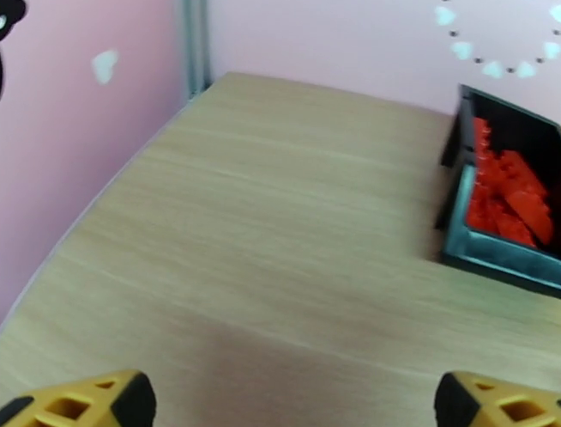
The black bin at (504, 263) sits 203 mm from the camera.
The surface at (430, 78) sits 388 mm from the camera.
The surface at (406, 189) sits 303 mm from the camera.
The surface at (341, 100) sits 415 mm from the camera.
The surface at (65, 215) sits 312 mm from the camera.
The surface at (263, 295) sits 226 mm from the camera.
